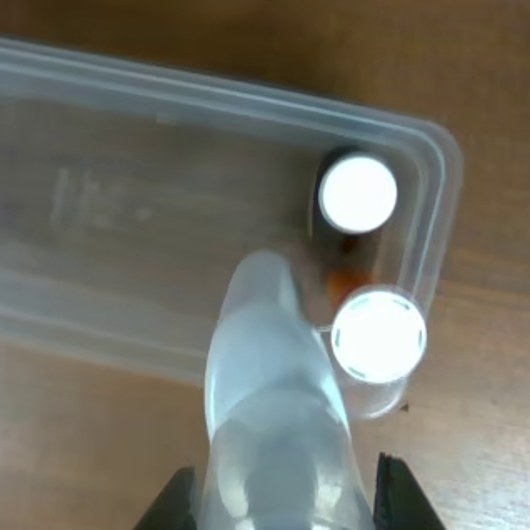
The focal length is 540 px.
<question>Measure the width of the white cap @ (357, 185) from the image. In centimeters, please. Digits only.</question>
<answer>3.0</answer>
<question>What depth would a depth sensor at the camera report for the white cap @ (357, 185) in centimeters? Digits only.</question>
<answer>21.5</answer>
